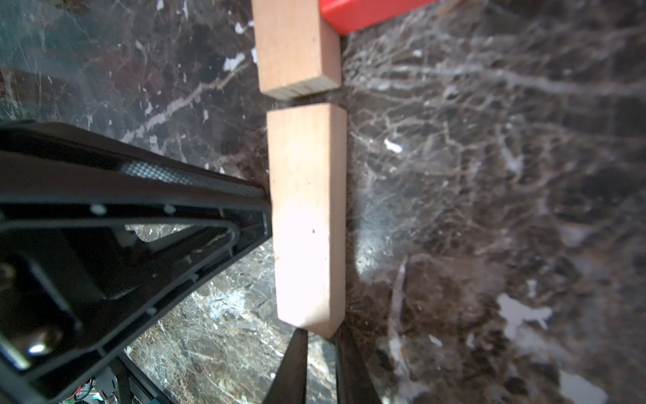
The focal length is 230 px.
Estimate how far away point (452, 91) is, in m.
0.064
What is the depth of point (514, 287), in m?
0.064
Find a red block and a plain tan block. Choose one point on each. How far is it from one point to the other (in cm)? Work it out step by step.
Red block: pixel (348, 15), depth ≈ 6.4 cm
Plain tan block: pixel (306, 131), depth ≈ 7.2 cm
Gap across the image ≈ 3.1 cm
Depth gap = 7.2 - 6.4 = 0.8 cm
Total distance = √(gap across the image² + depth gap²) = √(3.1² + 0.8²) = 3.2 cm
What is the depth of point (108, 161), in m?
0.077
